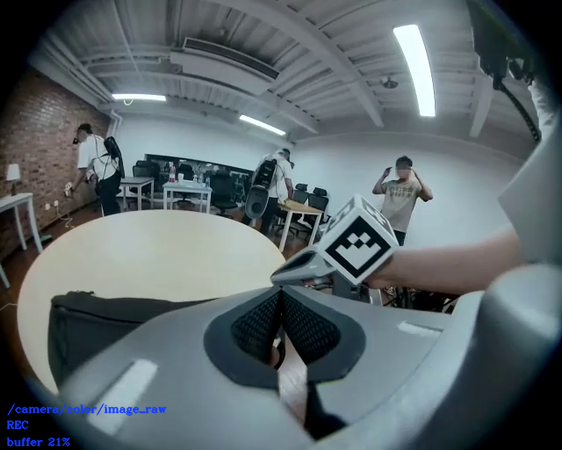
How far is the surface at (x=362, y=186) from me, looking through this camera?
8.0 feet
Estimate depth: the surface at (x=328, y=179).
10.1 feet
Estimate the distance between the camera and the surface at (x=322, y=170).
10.5 feet
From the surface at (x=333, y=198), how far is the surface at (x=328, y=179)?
1.6 feet
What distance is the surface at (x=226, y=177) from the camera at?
9.1 feet
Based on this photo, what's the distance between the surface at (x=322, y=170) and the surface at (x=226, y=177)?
7.8 feet
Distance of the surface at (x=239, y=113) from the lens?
10.4 feet
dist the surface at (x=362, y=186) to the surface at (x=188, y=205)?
14.8 feet
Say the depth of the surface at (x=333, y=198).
9.8 feet
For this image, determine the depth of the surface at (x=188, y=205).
11.2 feet
